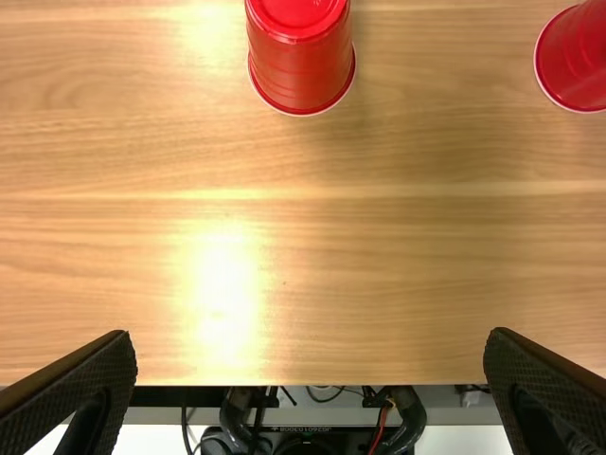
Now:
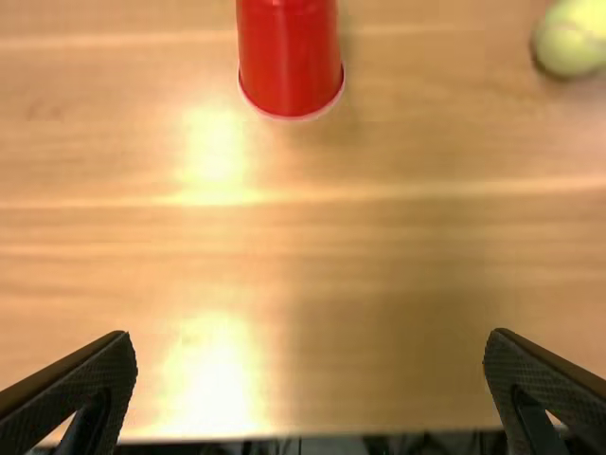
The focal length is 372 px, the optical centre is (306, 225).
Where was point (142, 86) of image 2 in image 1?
[152, 72]
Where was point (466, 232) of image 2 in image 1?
[456, 230]
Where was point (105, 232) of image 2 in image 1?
[135, 223]
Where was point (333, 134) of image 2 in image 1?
[342, 129]
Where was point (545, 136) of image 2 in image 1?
[548, 137]
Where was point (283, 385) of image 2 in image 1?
[292, 350]
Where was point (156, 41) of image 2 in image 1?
[161, 16]
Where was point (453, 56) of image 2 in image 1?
[471, 41]
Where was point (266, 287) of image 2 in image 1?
[278, 274]
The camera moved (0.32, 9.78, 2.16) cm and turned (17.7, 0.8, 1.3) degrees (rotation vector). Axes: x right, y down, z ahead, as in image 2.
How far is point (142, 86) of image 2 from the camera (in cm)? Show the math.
Same point in image 1: (152, 72)
Lens distortion: small
Corrected for the turn = (152, 72) rotated by (-17.7, -0.8, -1.3) degrees = (155, 197)
Parallax in y = 197 - 86 = 111 px
Pixels from centre = 197 - 225 = -28 px
Depth = (focal length * move down - pixels from centre * move ahead) / parallax = (372 * 9.78 - (-28) * 2.16) / 111 = (3638.16 - (-60.48)) / 111 = 3698.64 / 111 = 33.3 cm
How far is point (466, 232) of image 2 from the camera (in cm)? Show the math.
Same point in image 1: (456, 230)
Lens distortion: small
Corrected for the turn = (456, 230) rotated by (-17.7, -0.8, -1.3) degrees = (459, 345)
Parallax in y = 345 - 232 = 113 px
Pixels from centre = 345 - 225 = 120 px
Depth = (focal length * move down - pixels from centre * move ahead) / parallax = (372 * 9.78 - 120 * 2.16) / 113 = (3638.16 - 259.2) / 113 = 3378.96 / 113 = 29.9 cm
